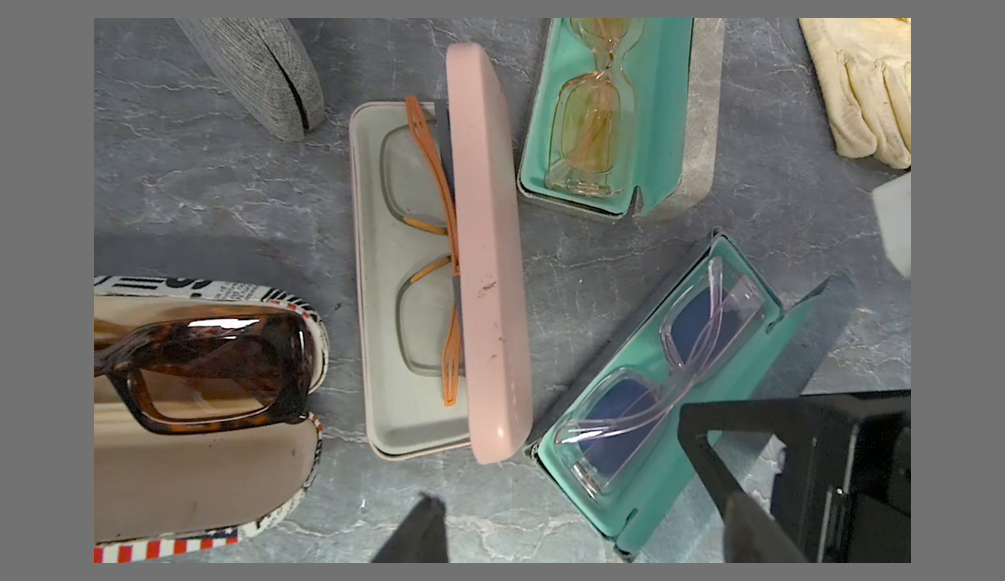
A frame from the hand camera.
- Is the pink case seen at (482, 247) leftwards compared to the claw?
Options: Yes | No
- Yes
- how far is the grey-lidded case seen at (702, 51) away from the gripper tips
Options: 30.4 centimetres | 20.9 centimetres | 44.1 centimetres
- 20.9 centimetres
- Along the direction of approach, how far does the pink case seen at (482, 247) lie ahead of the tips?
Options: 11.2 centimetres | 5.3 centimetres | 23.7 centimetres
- 11.2 centimetres
